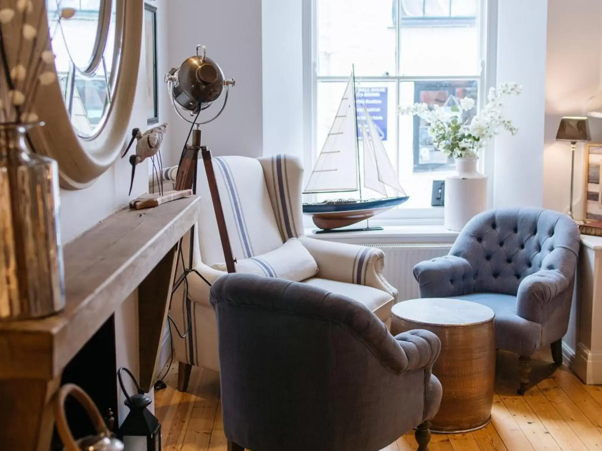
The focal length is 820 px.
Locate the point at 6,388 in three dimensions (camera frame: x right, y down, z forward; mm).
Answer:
(-459, 254, 1287)

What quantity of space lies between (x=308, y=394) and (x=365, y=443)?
0.89ft

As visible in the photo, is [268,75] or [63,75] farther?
[268,75]

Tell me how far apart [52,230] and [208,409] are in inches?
106

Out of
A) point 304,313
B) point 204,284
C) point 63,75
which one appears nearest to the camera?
point 63,75

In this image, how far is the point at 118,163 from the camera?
2331 millimetres

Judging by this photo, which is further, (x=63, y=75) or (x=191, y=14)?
(x=191, y=14)

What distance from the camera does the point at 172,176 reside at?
394 centimetres

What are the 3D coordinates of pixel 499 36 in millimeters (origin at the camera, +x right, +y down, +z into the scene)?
(1231, -1169, 5079)

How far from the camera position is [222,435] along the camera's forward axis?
3517 millimetres

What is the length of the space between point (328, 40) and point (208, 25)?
0.91 metres

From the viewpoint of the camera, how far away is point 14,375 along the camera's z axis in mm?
1184

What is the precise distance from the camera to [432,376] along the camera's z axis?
3.13 m

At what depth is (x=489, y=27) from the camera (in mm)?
5100

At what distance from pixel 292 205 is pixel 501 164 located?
1445 millimetres

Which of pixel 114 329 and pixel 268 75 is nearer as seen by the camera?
pixel 114 329

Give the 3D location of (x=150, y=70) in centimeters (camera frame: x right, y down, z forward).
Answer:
(-74, -76, 401)

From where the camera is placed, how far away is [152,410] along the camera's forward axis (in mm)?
2985

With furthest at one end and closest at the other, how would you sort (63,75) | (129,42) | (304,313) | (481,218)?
(481,218) > (304,313) > (129,42) > (63,75)

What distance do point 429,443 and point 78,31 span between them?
91.3 inches

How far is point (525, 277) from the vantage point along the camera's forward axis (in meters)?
4.05

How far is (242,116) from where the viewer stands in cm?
460

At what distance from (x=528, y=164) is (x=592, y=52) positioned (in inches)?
27.4
